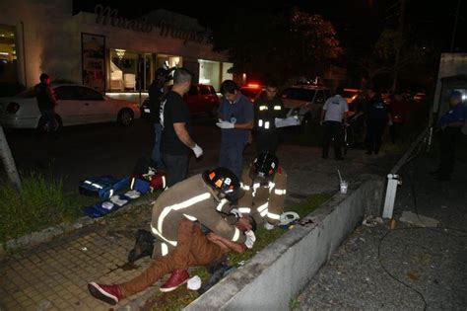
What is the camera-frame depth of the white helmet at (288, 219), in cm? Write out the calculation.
Opposite edges: (278, 220), (300, 217)
Actual size across the line of sight ~ 27.6 cm
Size in the image = sqrt((300 - 278)**2 + (220 - 217)**2) = 22 px
Focal length ~ 380 px
Depth = focal length * actual size / size in the image = 380 * 27.6 / 22 = 476.7 cm
